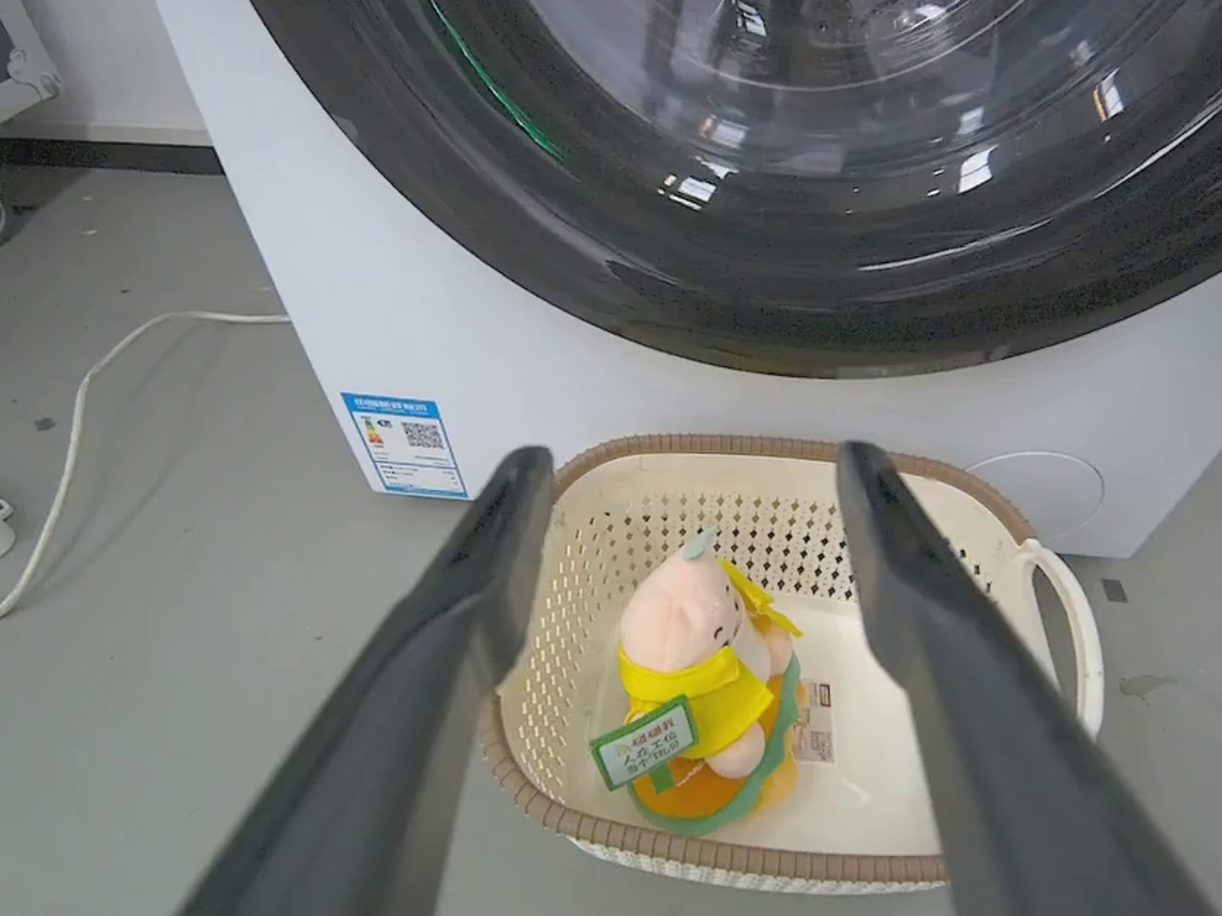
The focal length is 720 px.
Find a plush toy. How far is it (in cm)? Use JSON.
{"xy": [703, 641], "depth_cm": 36.8}
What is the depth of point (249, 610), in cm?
53.6
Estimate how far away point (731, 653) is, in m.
0.372
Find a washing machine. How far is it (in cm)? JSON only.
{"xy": [931, 183], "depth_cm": 33.5}
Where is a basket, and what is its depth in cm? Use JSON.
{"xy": [853, 820], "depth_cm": 43.9}
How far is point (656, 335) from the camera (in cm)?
37.8
